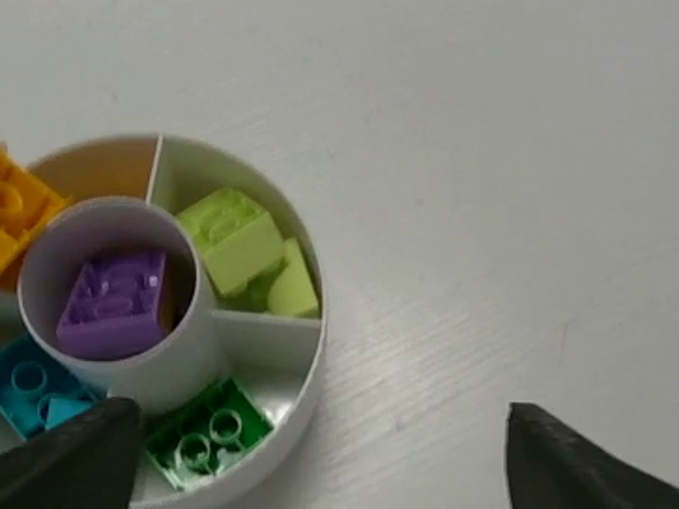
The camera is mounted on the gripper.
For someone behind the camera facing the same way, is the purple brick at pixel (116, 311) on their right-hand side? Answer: No.
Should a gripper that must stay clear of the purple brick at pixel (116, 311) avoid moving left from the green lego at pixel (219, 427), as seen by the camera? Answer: Yes.
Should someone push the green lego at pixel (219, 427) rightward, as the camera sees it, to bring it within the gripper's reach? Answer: Yes.
